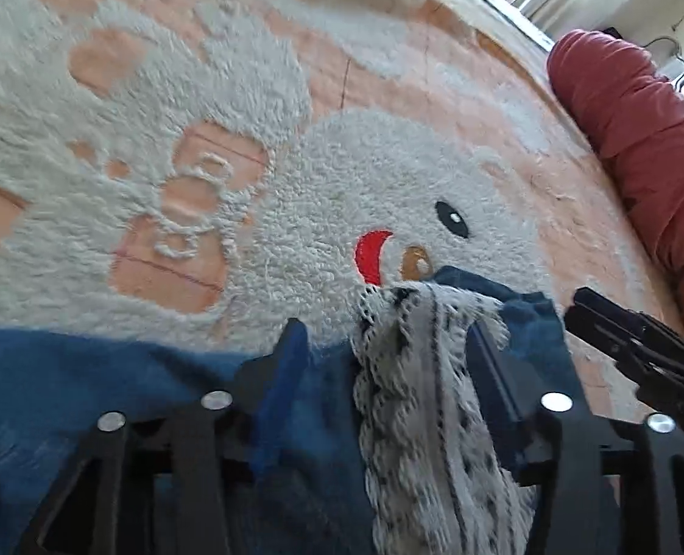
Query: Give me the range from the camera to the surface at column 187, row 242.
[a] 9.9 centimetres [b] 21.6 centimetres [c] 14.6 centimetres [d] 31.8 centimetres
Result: c
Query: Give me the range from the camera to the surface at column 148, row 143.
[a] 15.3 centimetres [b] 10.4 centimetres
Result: a
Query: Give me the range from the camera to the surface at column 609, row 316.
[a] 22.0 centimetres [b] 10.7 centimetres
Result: a
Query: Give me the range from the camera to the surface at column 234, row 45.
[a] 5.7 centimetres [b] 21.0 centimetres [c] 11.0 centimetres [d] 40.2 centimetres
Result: b
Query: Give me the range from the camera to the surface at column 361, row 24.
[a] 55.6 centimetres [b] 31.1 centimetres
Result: b
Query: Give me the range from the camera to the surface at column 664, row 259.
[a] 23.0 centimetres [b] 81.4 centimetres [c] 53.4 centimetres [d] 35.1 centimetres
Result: c
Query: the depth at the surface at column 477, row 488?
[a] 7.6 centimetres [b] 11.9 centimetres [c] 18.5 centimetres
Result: b
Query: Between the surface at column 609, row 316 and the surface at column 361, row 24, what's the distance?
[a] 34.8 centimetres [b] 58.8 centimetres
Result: a
